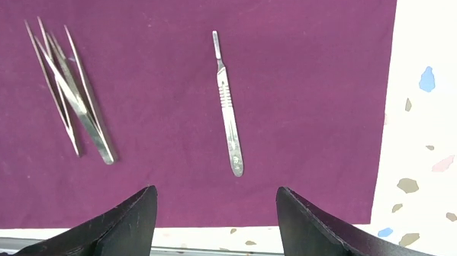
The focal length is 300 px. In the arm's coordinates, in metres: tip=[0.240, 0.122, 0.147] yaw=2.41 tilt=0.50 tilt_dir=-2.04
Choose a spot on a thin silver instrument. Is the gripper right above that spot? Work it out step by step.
Thin silver instrument: pixel (225, 97)
Going straight down, the gripper lands at: (239, 119)
Offset right in the picture ≈ -0.012 m
Offset up in the picture ≈ 0.020 m
Picture right, in the arm's axes = (cos(yaw), sin(yaw)) = (cos(2.41), sin(2.41)) = (-0.744, 0.668)
Picture up, in the arm's axes = (-sin(yaw), cos(yaw)) = (-0.668, -0.744)
Move = offset right × picture right + offset up × picture up = -0.012 × (-0.744, 0.668) + 0.020 × (-0.668, -0.744) = (-0.004, -0.023) m
Goal = tip + move = (0.240, 0.122) + (-0.004, -0.023) = (0.236, 0.099) m
Distance to move = √((-0.004)² + (-0.023)²) = 0.023 m
Lined up (within 0.02 m)? 0.023 ≥ 0.02, so no
